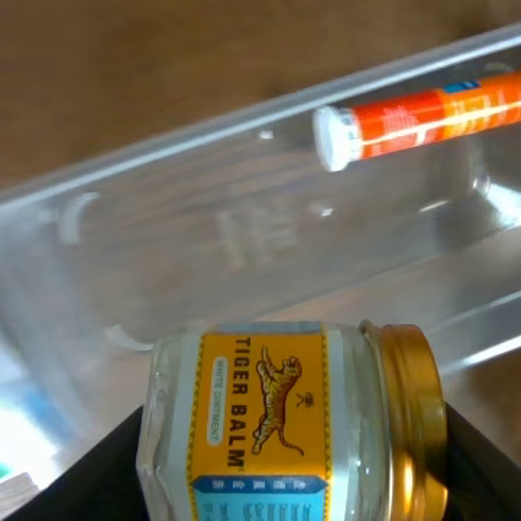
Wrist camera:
The distance separating the orange tube at (369, 130) from the fingertips is 18.3 cm.
From the end effector fingertips to the container at (294, 421) it is 2.6 cm.
